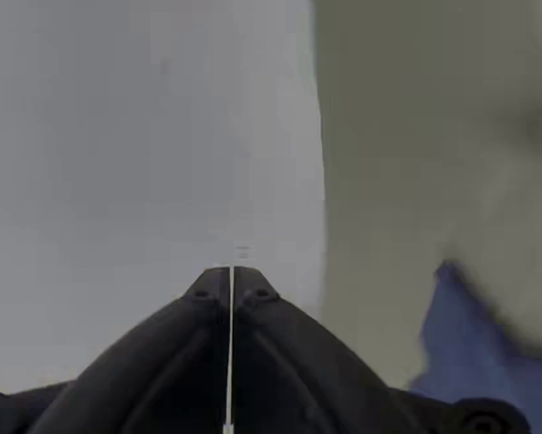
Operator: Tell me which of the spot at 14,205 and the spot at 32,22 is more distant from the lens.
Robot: the spot at 14,205
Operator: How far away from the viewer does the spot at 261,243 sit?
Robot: 50.9 inches
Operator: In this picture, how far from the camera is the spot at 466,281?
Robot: 20.4 inches
